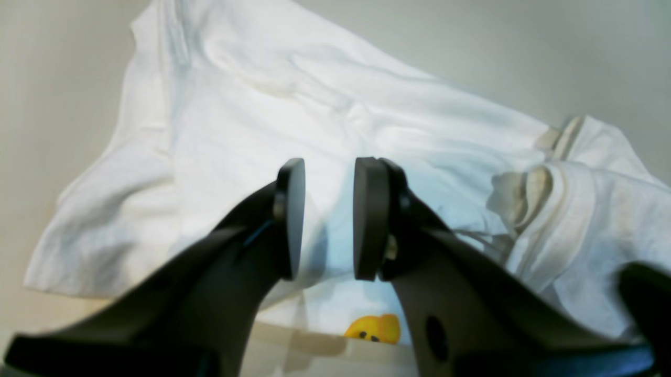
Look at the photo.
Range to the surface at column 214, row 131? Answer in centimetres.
I'd say 18.5 cm.
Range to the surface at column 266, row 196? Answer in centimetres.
I'd say 9.2 cm.
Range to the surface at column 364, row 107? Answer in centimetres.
I'd say 20.1 cm.
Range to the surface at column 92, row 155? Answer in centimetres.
I'd say 17.1 cm.
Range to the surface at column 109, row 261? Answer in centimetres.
I'd say 16.2 cm.
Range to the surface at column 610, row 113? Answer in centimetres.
I'd say 24.1 cm.
